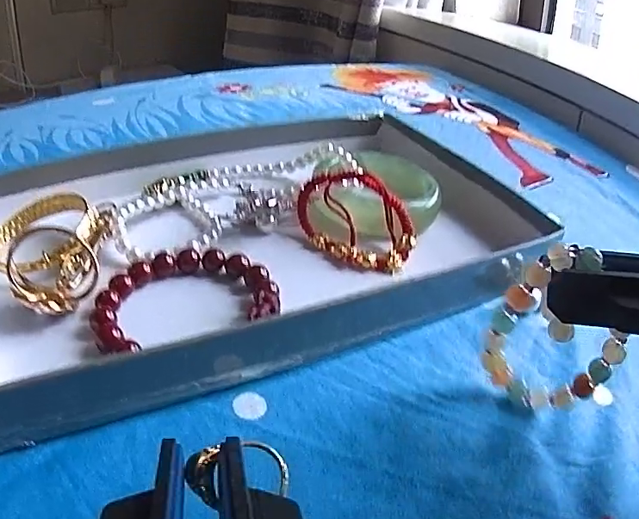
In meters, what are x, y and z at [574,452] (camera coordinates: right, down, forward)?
(0.106, 0.071, 0.186)

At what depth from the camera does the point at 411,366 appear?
21.5 centimetres

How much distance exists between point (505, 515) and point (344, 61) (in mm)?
778

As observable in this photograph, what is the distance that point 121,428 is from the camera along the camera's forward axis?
0.553ft

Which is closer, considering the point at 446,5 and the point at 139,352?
the point at 139,352

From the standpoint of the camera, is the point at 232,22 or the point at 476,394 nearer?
the point at 476,394

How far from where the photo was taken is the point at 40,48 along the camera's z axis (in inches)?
38.80

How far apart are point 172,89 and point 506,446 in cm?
44.4

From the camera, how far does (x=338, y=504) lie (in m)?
0.157

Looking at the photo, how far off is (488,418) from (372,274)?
9.3cm

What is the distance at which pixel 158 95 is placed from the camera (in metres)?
0.477

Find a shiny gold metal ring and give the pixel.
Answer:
[208, 468]

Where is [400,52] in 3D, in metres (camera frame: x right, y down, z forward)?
(0.140, -0.330, 0.802)

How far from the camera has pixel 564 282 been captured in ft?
0.522

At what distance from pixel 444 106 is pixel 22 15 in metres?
0.917

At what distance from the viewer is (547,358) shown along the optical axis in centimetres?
23.0

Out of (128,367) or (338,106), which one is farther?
(338,106)

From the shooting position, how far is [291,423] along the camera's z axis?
0.182m
